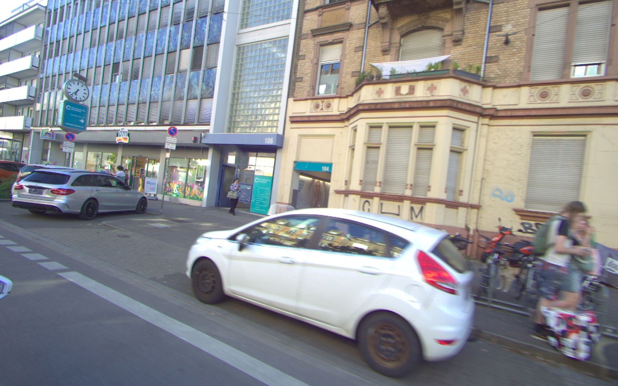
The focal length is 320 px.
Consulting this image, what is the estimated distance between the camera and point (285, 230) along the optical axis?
14.7 feet

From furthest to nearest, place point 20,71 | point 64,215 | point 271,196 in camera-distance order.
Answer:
point 20,71 → point 271,196 → point 64,215

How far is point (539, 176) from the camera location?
9760 mm

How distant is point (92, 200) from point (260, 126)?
1181 cm

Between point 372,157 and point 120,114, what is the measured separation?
63.7ft

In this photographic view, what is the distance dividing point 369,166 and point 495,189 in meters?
4.08

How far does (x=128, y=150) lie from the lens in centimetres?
2235

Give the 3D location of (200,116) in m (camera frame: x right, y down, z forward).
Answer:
(-6.19, -4.61, 17.87)

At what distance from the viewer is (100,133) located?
72.0 ft

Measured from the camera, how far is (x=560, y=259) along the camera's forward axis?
4043 millimetres

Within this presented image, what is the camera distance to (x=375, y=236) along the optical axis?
334 cm

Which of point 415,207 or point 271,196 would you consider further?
point 271,196

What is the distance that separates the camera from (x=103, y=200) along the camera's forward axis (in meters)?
10.4

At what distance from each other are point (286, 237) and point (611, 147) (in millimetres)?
9842

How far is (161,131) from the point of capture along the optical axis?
19492 millimetres

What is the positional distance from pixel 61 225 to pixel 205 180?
8.81m

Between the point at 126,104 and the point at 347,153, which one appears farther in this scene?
the point at 126,104

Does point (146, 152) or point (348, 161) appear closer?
point (348, 161)

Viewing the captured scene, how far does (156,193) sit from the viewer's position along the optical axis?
19.6 metres

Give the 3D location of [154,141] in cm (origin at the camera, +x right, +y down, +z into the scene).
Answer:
(-919, -341, 1878)

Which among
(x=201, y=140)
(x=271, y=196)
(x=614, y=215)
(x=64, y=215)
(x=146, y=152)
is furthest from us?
(x=146, y=152)

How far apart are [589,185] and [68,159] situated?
1402 inches

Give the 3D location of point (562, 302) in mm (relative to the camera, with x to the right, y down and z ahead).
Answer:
(3450, 1323, 4347)
